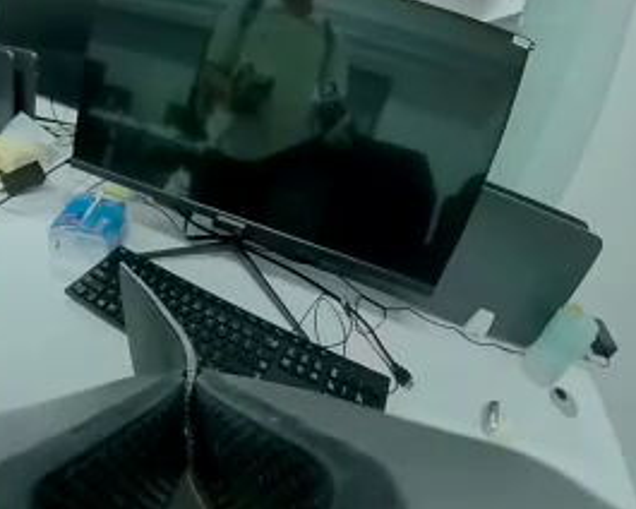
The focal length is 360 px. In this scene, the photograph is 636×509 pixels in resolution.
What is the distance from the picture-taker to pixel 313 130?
0.455 m

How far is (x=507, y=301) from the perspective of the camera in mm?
647

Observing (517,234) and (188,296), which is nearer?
(188,296)

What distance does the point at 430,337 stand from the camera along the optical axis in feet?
2.094

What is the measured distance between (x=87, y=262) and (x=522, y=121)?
7.541 feet

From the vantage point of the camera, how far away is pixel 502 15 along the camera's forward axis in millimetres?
2438

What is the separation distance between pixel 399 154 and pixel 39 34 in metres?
0.997

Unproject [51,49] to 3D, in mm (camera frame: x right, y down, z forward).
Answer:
(-698, -558, 701)

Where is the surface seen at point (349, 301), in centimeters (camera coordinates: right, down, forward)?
(5.3, 7.9, 63.8)

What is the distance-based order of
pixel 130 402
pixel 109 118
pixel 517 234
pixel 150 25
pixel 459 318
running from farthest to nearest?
pixel 459 318 → pixel 517 234 → pixel 109 118 → pixel 150 25 → pixel 130 402

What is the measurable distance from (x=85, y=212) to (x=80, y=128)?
139 mm

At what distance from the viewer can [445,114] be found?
1.447 feet

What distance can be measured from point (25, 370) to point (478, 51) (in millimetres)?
642

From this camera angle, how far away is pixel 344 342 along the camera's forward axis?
55.7 centimetres

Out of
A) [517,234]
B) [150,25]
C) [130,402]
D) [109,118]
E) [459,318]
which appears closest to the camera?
[130,402]

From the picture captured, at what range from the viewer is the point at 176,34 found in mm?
406

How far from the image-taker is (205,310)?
46.4cm

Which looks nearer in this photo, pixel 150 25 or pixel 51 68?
pixel 150 25

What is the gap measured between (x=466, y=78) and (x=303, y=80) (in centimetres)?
20.2

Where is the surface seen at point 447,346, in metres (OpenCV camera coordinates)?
(0.219, 0.155, 0.633)

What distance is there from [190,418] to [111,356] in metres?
0.341

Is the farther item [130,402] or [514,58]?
[514,58]

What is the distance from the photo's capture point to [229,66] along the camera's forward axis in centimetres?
42.3
